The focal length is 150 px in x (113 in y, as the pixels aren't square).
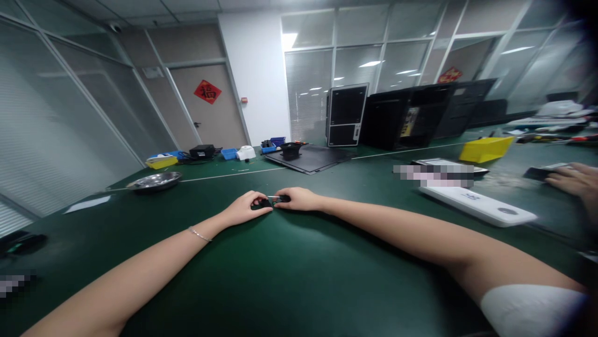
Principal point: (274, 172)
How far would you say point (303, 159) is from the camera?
0.75m

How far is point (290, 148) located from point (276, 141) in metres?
0.28

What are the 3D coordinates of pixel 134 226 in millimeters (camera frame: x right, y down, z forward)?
(-617, 318, 647)

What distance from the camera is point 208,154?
1.03 metres

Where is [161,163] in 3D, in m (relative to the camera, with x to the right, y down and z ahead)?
(-0.702, -0.072, 0.914)

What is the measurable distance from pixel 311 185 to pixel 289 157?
324 millimetres

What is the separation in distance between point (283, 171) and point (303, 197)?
0.29 metres

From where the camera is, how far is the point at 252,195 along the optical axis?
0.39 meters

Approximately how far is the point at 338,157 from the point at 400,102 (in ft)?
1.28

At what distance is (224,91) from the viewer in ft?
8.49

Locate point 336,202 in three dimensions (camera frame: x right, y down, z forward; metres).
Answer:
(0.131, 0.085, 0.308)

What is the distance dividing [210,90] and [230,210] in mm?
3132

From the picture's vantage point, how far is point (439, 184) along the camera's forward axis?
445mm

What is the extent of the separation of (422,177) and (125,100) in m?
3.60

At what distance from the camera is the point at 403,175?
513 mm

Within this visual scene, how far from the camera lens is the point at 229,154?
3.093ft

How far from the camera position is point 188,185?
2.031ft

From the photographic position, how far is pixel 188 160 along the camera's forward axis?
1002mm
